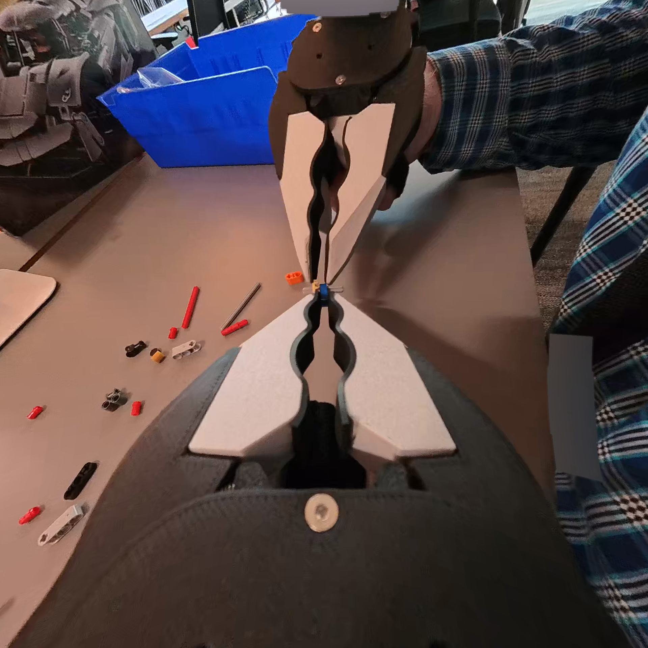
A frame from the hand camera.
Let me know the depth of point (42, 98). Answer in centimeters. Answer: That's 39.3 cm.
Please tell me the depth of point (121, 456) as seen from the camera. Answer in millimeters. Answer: Roughly 193 mm.
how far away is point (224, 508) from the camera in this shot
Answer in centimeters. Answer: Around 5.0 cm.
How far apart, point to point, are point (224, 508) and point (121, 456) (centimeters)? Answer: I'd say 20.0 cm.
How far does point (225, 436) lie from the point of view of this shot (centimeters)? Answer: That's 6.6 cm.
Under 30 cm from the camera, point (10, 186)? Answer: Nope.
